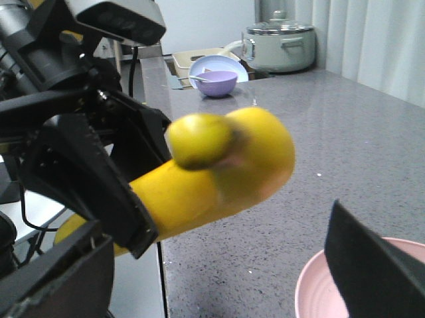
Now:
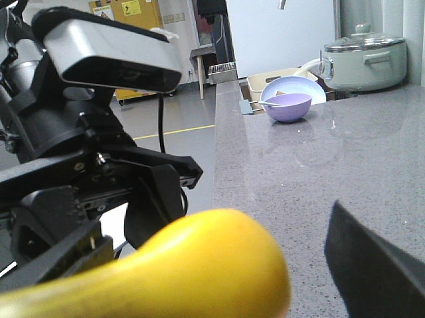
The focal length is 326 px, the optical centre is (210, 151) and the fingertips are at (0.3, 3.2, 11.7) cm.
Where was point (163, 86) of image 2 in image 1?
[148, 39]
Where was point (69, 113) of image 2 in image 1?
[67, 54]
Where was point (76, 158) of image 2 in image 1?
[80, 93]
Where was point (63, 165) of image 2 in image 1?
[69, 99]
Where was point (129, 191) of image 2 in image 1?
[115, 132]
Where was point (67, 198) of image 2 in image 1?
[83, 124]
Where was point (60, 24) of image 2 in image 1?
out of view
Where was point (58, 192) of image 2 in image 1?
[75, 118]
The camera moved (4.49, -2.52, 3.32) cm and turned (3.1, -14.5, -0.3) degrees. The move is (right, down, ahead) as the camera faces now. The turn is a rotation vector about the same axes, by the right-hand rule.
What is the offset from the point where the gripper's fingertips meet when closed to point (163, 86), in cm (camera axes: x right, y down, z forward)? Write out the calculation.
Same point in image 1: (148, 39)
Lens distortion: small
Without the rotation = (148, 39) rotated by (-3.1, 14.5, 0.3) degrees = (232, 60)
Shift in x = 232 - 163 = 69 px
Pixels from centre = 232 - 210 = 22 px
Depth = (focal length * move right - pixels from centre * move ahead) / shift = (326 * 4.49 - 22 * 3.32) / 69 = (1463.74 - 73.04) / 69 = 1390.7 / 69 = 20.2 cm
Right of the camera = (x - centre x) * depth / focal length = (163 - 210) * 20.2 / 326 = -2.9 cm
Down from the camera = (y - centre y) * depth / focal length = (86 - 151) * 20.2 / 326 = -4.0 cm
Offset = (right, down, depth) - fingertips = (-2.9, -4.0, 20.2) - (0.3, 3.2, 11.7) = (-3.2, -7.2, 8.5) cm
Would the fingertips close on that exact spot? no
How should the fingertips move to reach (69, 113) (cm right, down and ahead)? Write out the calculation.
Same point in image 1: (67, 54)
Lens distortion: small
Without the rotation = (67, 54) rotated by (-3.1, 14.5, 0.3) degrees = (159, 79)
Shift in x = 159 - 69 = 90 px
Pixels from centre = 159 - 210 = -51 px
Depth = (focal length * move right - pixels from centre * move ahead) / shift = (326 * 4.49 - (-51) * 3.32) / 90 = (1463.74 - (-169.32)) / 90 = 1633.06 / 90 = 18.1 cm
Right of the camera = (x - centre x) * depth / focal length = (69 - 210) * 18.1 / 326 = -7.8 cm
Down from the camera = (y - centre y) * depth / focal length = (113 - 151) * 18.1 / 326 = -2.1 cm
Offset = (right, down, depth) - fingertips = (-7.8, -2.1, 18.1) - (0.3, 3.2, 11.7) = (-8.1, -5.3, 6.4) cm
Would the fingertips close on that exact spot? no
